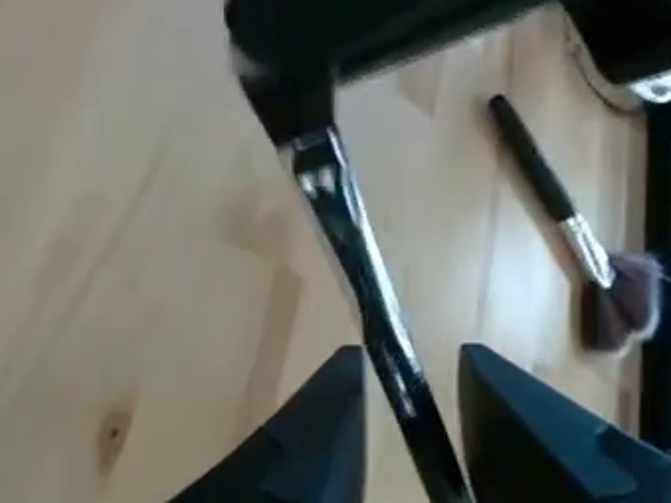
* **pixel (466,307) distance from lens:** 27.6 cm
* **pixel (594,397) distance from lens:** 32.2 cm
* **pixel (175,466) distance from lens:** 18.6 cm
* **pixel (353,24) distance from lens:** 7.1 cm
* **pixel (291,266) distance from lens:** 22.5 cm
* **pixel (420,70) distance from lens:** 28.8 cm
